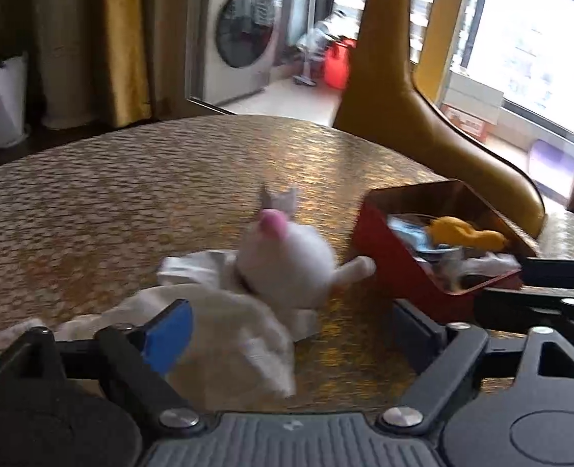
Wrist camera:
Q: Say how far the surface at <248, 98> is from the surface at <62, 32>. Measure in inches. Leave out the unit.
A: 44
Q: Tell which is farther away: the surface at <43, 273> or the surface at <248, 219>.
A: surface at <248, 219>
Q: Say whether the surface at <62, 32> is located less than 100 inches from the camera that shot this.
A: Yes.
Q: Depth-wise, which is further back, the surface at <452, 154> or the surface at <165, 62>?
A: surface at <165, 62>
